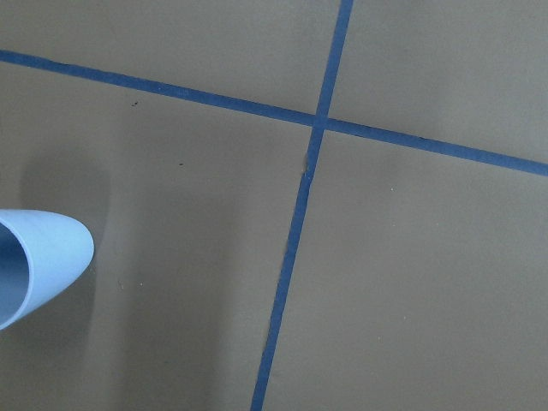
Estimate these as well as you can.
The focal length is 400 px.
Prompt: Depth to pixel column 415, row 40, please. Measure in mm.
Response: Roughly 330 mm.

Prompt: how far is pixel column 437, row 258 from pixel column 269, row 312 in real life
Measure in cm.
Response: Looks like 15.2 cm.

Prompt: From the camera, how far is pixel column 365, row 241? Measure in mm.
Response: It's about 339 mm away.

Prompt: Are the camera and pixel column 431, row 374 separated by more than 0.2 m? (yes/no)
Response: Yes

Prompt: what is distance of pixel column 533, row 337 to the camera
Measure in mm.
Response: I'd say 340 mm.

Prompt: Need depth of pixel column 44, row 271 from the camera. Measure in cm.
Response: About 25.8 cm.

